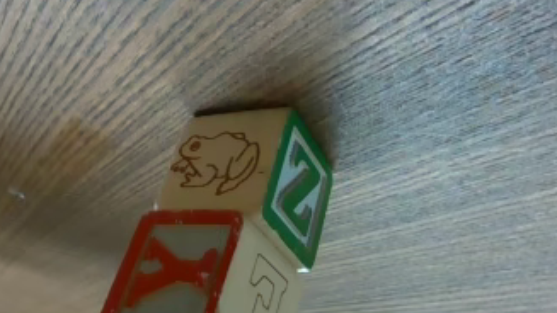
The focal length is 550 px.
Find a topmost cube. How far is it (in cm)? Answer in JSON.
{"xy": [249, 162], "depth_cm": 12.6}
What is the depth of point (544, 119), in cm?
11.2
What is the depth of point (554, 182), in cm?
12.8
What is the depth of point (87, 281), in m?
0.334
